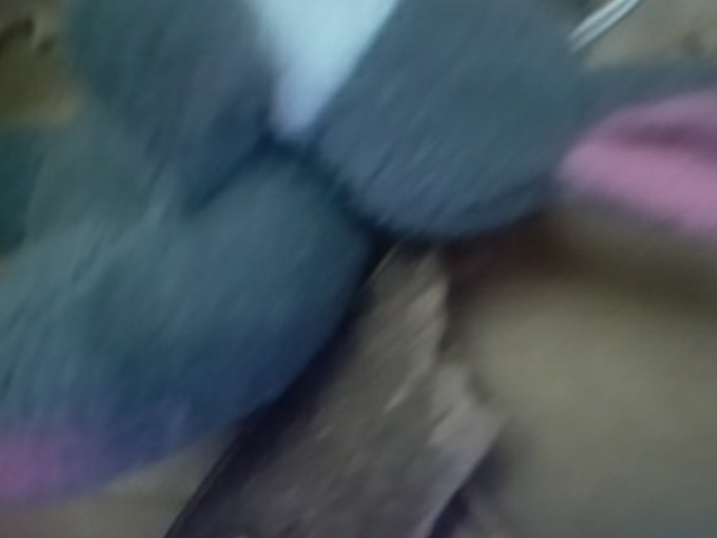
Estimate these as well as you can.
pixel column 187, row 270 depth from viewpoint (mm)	61
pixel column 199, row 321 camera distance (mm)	61
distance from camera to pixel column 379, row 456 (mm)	80
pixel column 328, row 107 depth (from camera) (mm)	61
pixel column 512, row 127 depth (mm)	65
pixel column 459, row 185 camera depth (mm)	65
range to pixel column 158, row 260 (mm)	60
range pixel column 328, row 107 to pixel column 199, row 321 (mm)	19
